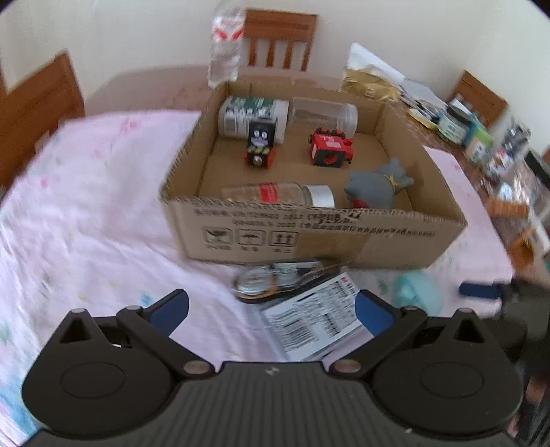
**Question:** Does the spot at pixel (304, 298) appear deeper in the image than the spot at pixel (445, 48)?
**Answer:** no

**Question:** checking depth order, the spot at pixel (377, 232) or the spot at pixel (402, 43) nearer the camera?
**Answer:** spot at pixel (377, 232)

**Question:** Based on this photo, what's the distance between the spot at pixel (467, 357) and the spot at pixel (304, 298), in mm? Just the number.
**Answer:** 139

